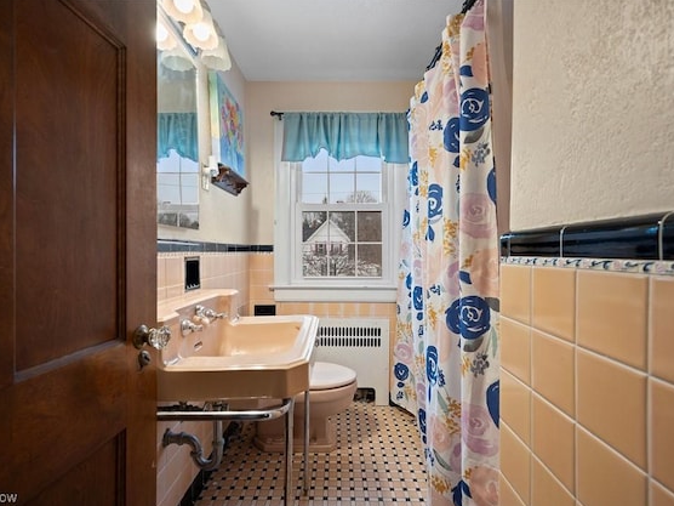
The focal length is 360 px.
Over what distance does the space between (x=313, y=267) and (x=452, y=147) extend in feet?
4.89

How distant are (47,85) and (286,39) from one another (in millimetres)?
1824

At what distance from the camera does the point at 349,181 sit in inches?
103

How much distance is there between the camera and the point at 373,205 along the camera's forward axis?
8.51 ft

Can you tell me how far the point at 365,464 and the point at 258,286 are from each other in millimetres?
1313

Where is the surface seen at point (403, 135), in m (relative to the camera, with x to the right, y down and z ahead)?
(0.46, -0.82, 2.47)

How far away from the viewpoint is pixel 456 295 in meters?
1.35

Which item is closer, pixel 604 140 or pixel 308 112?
pixel 604 140

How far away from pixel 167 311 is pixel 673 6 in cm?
121

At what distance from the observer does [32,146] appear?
52 centimetres

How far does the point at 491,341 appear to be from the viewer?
3.80 feet

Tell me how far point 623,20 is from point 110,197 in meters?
0.86

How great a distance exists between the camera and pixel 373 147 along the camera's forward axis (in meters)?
2.48

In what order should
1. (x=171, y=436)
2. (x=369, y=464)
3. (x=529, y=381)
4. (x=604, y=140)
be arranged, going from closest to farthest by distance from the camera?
(x=604, y=140), (x=529, y=381), (x=171, y=436), (x=369, y=464)

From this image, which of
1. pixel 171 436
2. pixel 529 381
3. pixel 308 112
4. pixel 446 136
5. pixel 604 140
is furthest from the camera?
pixel 308 112

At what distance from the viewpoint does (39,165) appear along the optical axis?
0.54 m

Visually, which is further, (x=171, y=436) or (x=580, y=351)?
(x=171, y=436)

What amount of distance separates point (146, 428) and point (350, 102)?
2.34 metres

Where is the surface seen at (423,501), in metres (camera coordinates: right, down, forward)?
(0.37, 1.07, 1.52)

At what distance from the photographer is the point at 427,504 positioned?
4.90 feet

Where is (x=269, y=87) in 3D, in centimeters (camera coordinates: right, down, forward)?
(-48, -118, 255)

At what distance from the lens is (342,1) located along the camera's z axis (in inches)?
70.1

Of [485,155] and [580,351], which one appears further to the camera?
[485,155]
